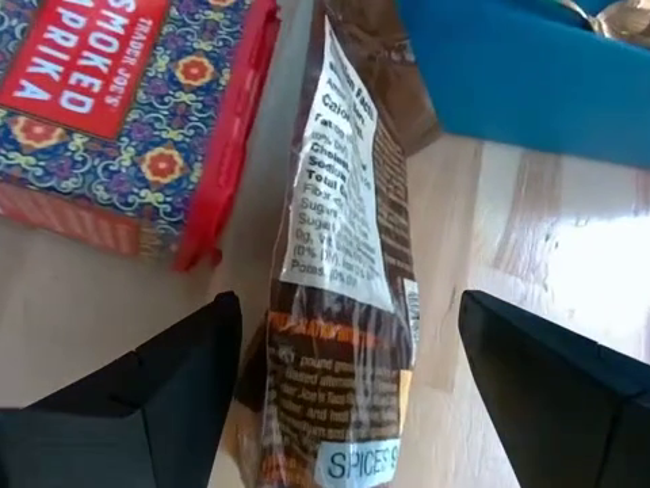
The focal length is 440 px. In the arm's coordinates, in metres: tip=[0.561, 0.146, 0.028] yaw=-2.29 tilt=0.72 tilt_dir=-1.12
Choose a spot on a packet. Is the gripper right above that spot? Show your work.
Packet: pixel (343, 271)
Spot straight below the gripper: (362, 317)
Gap right in the image ≈ -0.012 m
Gap up in the image ≈ 0.007 m
Image right, in the arm's axes = (cos(yaw), sin(yaw)) = (cos(-2.29), sin(-2.29)) = (-0.659, -0.752)
Image up, in the arm's axes = (-sin(yaw), cos(yaw)) = (0.752, -0.659)
Move = gap right × image right + gap up × image up = -0.012 × (-0.659, -0.752) + 0.007 × (0.752, -0.659) = (0.013, 0.004) m
Goal = tip + move = (0.561, 0.146) + (0.013, 0.004) = (0.574, 0.150) m
Length of the move = √(0.013² + 0.004²) = 0.014 m
Lined up (within 0.02 m)? 0.014 < 0.02, so yes
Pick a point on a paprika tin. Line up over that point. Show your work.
Paprika tin: pixel (67, 110)
Spot straight below the gripper: (362, 317)
Gap right in the image ≈ -0.067 m
Gap up in the image ≈ 0.033 m
Image right, in the arm's axes = (cos(yaw), sin(yaw)) = (cos(-2.29), sin(-2.29)) = (-0.659, -0.752)
Image up, in the arm's axes = (-sin(yaw), cos(yaw)) = (0.752, -0.659)
Move = gap right × image right + gap up × image up = -0.067 × (-0.659, -0.752) + 0.033 × (0.752, -0.659) = (0.069, 0.029) m
Goal = tip + move = (0.561, 0.146) + (0.069, 0.029) = (0.630, 0.175) m
Length of the move = √(0.069² + 0.029²) = 0.075 m
Already lined up (within 0.02 m)? 0.075 ≥ 0.02, so no
